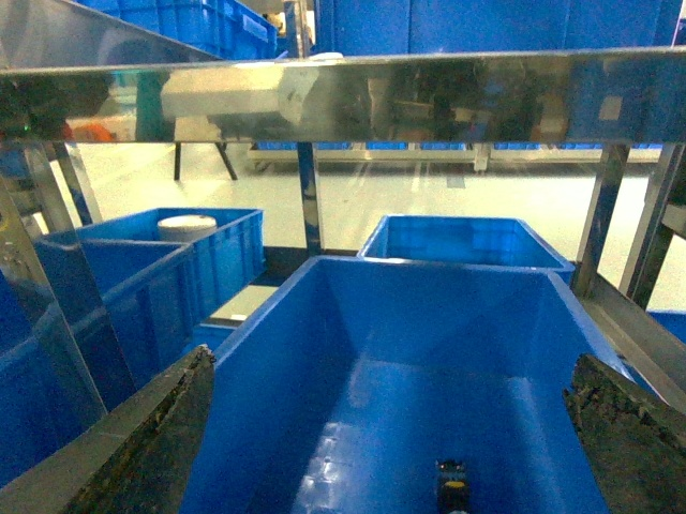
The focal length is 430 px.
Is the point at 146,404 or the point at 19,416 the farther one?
the point at 19,416

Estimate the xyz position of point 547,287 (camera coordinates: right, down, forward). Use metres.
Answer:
(0.260, 0.030, 0.574)

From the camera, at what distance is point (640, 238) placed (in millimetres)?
902

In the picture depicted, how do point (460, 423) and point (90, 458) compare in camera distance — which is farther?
point (460, 423)

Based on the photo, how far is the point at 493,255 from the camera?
102.8 cm

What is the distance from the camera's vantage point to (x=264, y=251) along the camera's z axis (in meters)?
1.124

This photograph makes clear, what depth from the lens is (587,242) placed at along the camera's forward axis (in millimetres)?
954

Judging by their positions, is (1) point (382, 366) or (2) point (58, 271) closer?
(2) point (58, 271)

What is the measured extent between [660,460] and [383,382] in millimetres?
577

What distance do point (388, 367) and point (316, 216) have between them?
0.480 m

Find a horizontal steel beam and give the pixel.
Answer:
(354, 96)

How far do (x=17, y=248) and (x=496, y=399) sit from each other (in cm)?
56.0

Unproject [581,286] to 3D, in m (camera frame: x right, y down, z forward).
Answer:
(0.531, 0.050, 0.996)

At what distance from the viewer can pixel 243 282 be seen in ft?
3.313

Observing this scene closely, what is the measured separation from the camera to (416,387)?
24.47 inches

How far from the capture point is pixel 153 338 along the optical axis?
24.70 inches

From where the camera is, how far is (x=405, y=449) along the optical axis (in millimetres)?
512

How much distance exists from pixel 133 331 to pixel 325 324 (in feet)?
0.885
